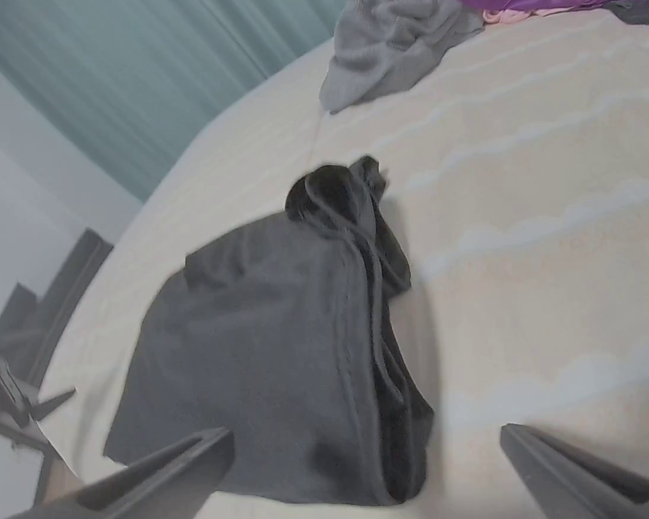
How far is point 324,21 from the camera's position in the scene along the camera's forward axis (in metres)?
1.276

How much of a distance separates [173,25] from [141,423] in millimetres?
1918

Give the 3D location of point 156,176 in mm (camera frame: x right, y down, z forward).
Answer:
(-1308, -647, 2220)

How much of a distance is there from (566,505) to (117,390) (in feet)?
1.373

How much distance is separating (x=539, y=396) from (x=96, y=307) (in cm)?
85.1

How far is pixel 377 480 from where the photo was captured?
92 millimetres

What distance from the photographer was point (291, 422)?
133 millimetres

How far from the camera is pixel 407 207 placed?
0.630 feet

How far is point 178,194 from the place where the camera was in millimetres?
726

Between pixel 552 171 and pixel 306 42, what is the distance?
5.335 feet

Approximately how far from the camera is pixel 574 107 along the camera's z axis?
0.153 meters

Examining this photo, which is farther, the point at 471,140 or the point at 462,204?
the point at 471,140

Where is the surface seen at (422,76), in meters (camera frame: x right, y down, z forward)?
(0.105, -0.207, 0.306)

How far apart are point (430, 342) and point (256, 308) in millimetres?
115

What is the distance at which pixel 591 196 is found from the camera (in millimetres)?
115

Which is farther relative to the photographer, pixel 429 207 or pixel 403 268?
pixel 429 207

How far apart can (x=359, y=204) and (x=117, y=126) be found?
2438 mm

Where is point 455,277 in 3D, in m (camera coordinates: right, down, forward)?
(0.063, 0.008, 0.140)

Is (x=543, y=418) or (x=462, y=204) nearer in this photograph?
(x=543, y=418)

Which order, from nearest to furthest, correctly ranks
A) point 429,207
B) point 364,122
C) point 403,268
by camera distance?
point 403,268
point 429,207
point 364,122

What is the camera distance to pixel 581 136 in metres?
0.137

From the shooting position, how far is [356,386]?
11.6 cm

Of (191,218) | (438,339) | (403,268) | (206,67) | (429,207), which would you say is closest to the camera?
(438,339)
